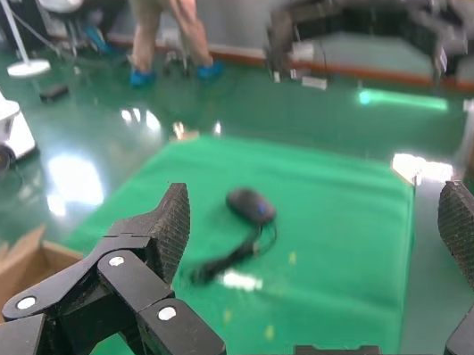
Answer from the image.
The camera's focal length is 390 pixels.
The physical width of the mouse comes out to five centimetres.
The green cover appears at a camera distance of fifty-eight centimetres.
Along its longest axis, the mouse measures ten centimetres.
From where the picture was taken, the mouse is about seventy-one centimetres away.
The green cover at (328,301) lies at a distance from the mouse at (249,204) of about twenty-three centimetres.
